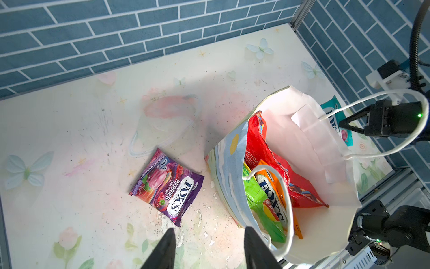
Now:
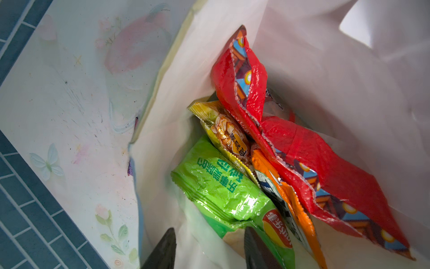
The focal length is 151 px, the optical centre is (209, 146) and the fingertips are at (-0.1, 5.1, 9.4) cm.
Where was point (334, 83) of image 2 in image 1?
[287, 142]
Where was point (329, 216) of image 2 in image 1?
[294, 193]
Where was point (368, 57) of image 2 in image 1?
[298, 130]
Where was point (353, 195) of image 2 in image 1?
[300, 185]
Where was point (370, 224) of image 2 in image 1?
[311, 195]
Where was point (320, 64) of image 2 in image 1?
[282, 134]
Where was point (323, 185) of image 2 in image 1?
[291, 181]
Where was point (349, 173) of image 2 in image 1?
[297, 177]
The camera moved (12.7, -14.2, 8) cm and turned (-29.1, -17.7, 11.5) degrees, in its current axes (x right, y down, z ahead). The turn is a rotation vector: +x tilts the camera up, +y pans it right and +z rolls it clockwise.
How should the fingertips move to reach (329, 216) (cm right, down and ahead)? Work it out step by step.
Same point in image 1: (294, 193)
Lens distortion: small
With the camera's turn undone = (294, 193) rotated by (29.1, 17.7, -11.5) degrees = (374, 87)
Shift in y = 87 - 216 = -129 px
Pixels from centre = 87 - 146 = -59 px
Depth = (focal length × move down - pixels from centre × move ahead) / shift = (151 × (-14.2) - (-59) × 8) / (-129) = (-2144.2 - (-472)) / (-129) = -1672.2 / (-129) = 13.0 cm
Right of the camera ≈ 10.4 cm
Down from the camera ≈ 5.6 cm
Offset = (right, down, depth) - fingertips = (10.4, 5.6, 13.0) - (-0.1, 5.1, 9.4) = (10.5, 0.5, 3.6) cm
If I closed now, would that point be between the fingertips? no
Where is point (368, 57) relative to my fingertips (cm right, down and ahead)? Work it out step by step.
Same point in image 1: (298, 130)
Lens distortion: small
With the camera's turn undone = (298, 130) rotated by (29.1, 17.7, -11.5) degrees = (407, -26)
Shift in y = -26 - 57 = -83 px
Pixels from centre = -26 - 146 = -172 px
Depth = (focal length × move down - pixels from centre × move ahead) / shift = (151 × (-14.2) - (-172) × 8) / (-83) = (-2144.2 - (-1376)) / (-83) = -768.2 / (-83) = 9.3 cm
Right of the camera ≈ 9.7 cm
Down from the camera ≈ -5.2 cm
Offset = (right, down, depth) - fingertips = (9.7, -5.2, 9.3) - (-0.1, 5.1, 9.4) = (9.8, -10.3, -0.1) cm
If I closed now, would that point be between the fingertips? no
